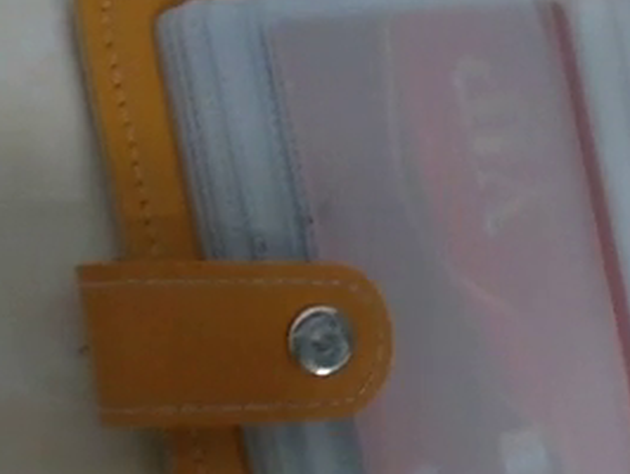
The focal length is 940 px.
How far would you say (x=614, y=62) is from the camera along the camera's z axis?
165mm

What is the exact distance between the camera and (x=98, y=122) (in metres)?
0.14

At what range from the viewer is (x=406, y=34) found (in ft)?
0.49

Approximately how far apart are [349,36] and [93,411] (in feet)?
0.22

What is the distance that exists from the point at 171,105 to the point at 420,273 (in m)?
0.04

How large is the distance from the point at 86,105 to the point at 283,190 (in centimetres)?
3.2

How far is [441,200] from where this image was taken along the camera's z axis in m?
0.15

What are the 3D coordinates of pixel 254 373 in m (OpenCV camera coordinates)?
(-0.008, 0.018, 0.124)

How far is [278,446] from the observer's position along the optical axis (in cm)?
13.5

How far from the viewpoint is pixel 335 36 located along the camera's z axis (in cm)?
14.7

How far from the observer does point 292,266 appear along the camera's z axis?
0.419 ft

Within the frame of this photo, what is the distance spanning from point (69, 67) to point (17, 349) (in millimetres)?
42

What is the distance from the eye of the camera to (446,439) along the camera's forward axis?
14.2 centimetres

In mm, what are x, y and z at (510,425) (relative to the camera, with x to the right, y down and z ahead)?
(31, 30, 145)

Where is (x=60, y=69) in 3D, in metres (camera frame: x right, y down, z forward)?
(-0.037, -0.024, 0.144)

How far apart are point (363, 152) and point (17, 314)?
5.5 cm

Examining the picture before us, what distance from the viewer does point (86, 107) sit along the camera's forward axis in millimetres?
145

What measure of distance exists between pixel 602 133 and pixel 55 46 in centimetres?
9.0
